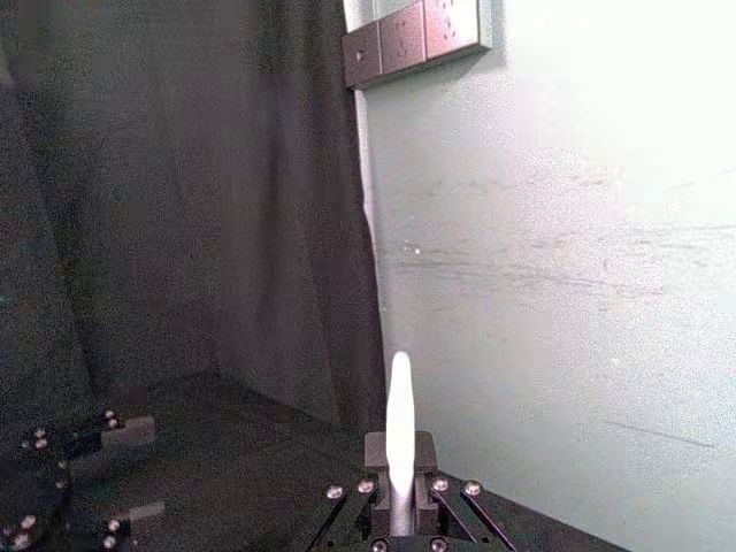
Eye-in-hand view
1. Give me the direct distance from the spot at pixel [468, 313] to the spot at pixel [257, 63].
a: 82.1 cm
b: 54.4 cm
b
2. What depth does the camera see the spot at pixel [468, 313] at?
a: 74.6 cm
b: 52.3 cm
a
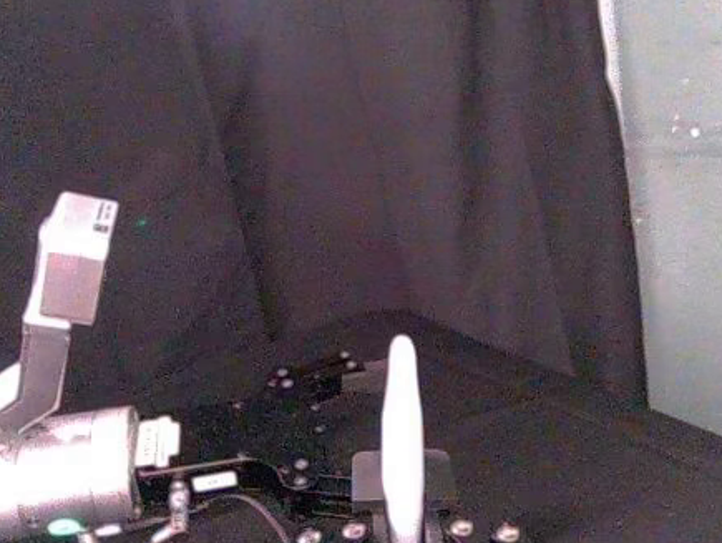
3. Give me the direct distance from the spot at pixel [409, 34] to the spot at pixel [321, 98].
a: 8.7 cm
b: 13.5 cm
b
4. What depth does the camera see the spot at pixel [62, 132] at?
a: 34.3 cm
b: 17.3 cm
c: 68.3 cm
c
